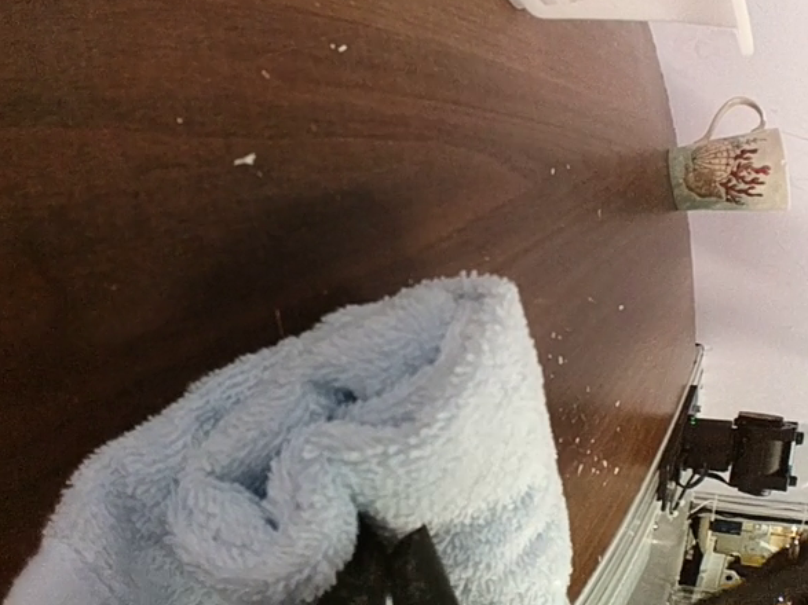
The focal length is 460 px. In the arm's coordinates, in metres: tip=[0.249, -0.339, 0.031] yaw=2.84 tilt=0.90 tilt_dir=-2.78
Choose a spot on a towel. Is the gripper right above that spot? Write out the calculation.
Towel: at (401, 415)
Spot straight below the gripper: (388, 532)
Gap right in the picture: about -0.017 m (measured in the arm's xy plane; from this camera angle, the point appears right of the landing spot)
Gap up in the picture: about 0.032 m
Picture right, in the arm's axes = (cos(yaw), sin(yaw)) = (cos(2.84), sin(2.84)) = (-0.955, 0.297)
Picture up, in the arm's axes = (-sin(yaw), cos(yaw)) = (-0.297, -0.955)
Move = gap right * picture right + gap up * picture up = -0.017 * (-0.955, 0.297) + 0.032 * (-0.297, -0.955) = (0.007, -0.036) m
New position = tip + move = (0.249, -0.339) + (0.007, -0.036) = (0.256, -0.375) m
Distance to move = sqrt(0.007^2 + (-0.036)^2) = 0.037 m
Lined up (within 0.02 m)? 0.037 >= 0.02, so no
